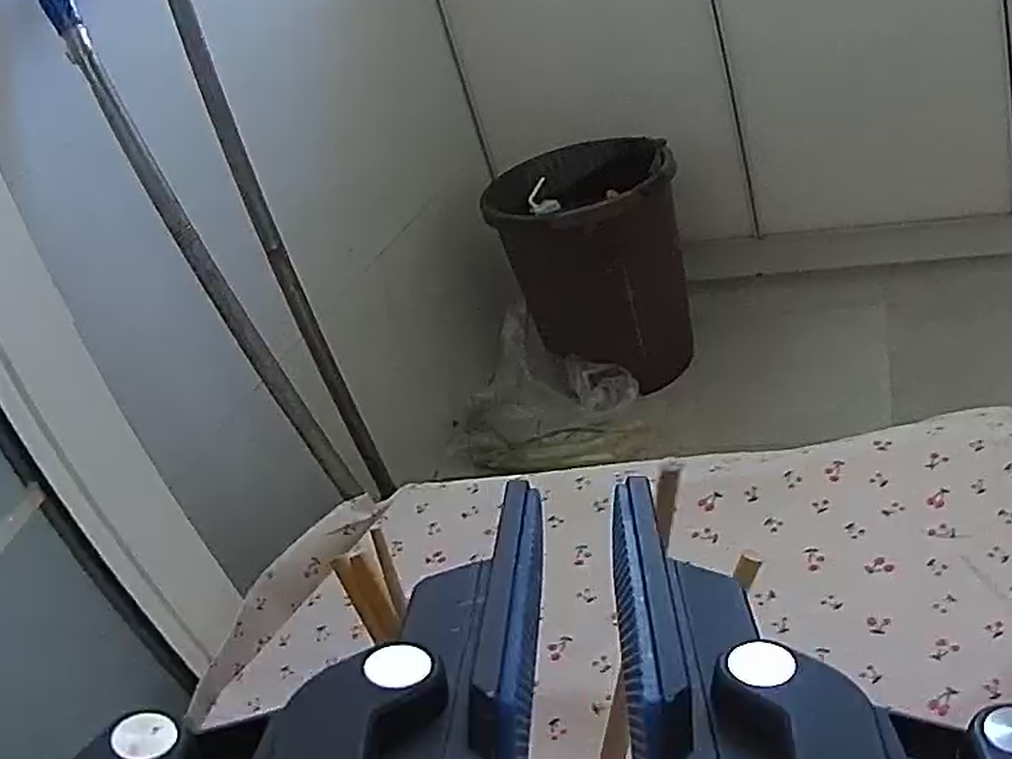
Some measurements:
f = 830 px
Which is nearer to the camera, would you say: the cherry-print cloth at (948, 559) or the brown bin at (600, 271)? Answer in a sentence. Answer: Of the cherry-print cloth at (948, 559) and the brown bin at (600, 271), the lower depth value goes to the cherry-print cloth.
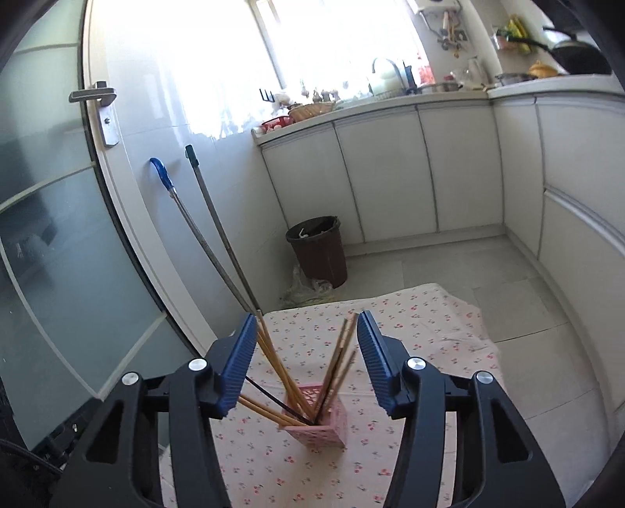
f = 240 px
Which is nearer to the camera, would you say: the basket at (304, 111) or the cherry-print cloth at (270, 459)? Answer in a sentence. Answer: Of the basket at (304, 111) and the cherry-print cloth at (270, 459), the lower depth value goes to the cherry-print cloth.
